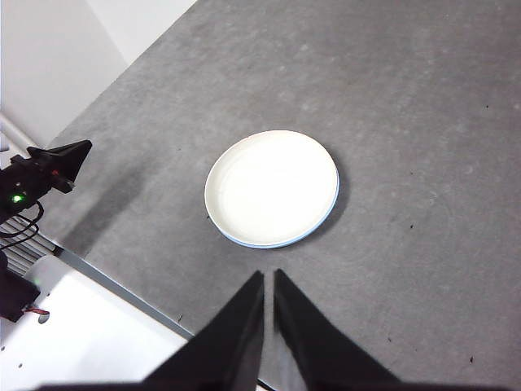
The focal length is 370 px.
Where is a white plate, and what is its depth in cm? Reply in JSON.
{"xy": [272, 186], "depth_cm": 55.9}
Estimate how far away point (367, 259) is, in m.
0.466
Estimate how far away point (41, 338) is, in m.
0.530
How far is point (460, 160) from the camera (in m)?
0.508
